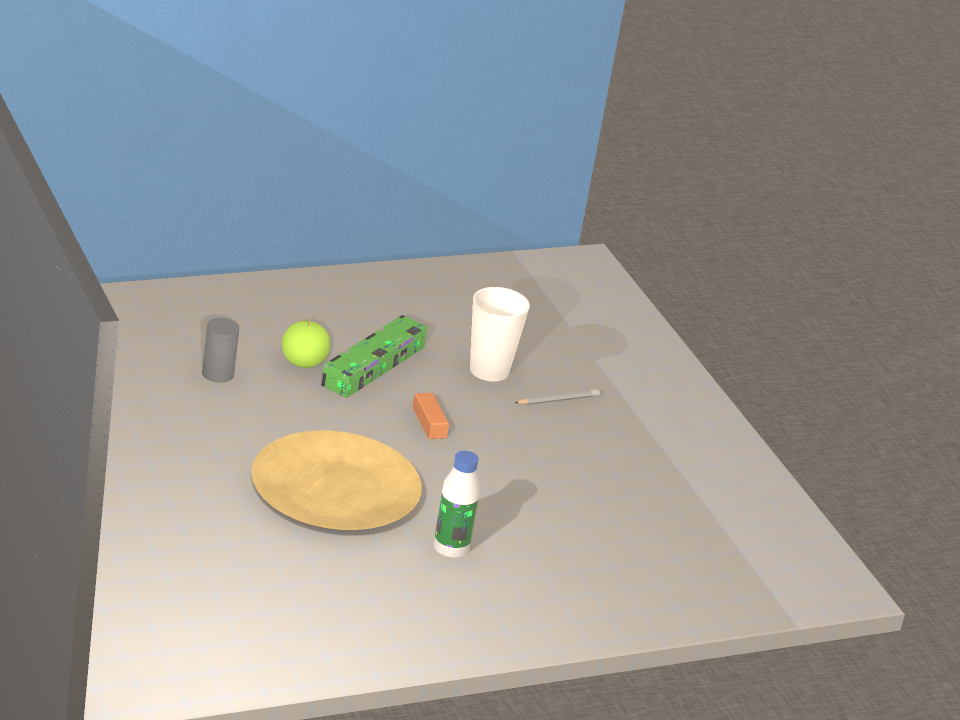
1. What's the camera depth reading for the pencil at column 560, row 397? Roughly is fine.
around 3.8 meters
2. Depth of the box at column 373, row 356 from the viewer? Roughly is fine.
around 3.7 meters
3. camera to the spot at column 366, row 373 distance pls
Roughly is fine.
around 3.7 meters
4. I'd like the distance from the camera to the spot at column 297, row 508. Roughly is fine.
around 3.5 meters
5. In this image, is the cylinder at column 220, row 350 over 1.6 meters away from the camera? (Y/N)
Y
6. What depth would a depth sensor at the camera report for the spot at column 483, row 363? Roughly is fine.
around 3.8 meters
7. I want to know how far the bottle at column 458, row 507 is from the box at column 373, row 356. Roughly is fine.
around 0.4 meters
